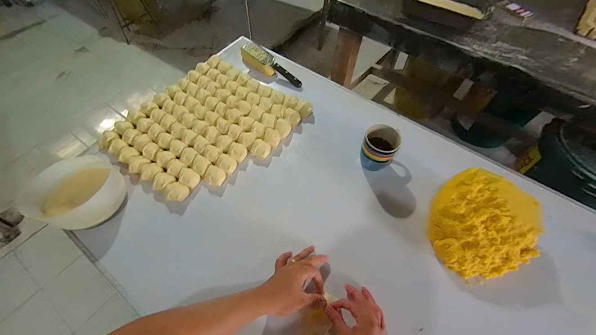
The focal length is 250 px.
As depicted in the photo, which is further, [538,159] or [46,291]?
[46,291]

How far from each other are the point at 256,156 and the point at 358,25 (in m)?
1.046

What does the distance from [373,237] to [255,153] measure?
372 millimetres

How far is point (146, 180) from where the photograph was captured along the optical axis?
0.648 meters

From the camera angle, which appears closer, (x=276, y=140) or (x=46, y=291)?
(x=276, y=140)

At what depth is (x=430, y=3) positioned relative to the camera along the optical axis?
119.2 centimetres

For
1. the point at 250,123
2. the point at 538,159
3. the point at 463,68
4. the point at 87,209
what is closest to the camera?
the point at 87,209

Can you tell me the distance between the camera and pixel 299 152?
2.363 feet

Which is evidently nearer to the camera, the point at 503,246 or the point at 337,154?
the point at 503,246

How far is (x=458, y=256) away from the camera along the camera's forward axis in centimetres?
52.1

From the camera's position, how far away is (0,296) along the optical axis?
1.271 meters

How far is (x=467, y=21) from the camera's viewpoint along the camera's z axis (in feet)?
3.744

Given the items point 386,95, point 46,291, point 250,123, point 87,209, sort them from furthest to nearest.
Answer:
point 386,95, point 46,291, point 250,123, point 87,209

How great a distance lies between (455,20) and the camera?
3.830 ft

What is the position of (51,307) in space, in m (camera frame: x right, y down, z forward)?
(-1.273, 0.723, 1.306)

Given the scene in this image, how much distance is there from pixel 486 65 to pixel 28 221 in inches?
114.31

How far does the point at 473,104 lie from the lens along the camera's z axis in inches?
69.64

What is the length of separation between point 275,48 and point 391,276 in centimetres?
257.0

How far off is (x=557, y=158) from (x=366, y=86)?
4.381 ft

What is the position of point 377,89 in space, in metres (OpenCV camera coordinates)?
(0.667, -0.659, 2.138)

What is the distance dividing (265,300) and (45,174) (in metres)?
0.571

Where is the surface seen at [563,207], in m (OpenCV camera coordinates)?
(0.687, 0.103, 0.655)

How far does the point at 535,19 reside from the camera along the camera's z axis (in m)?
1.191
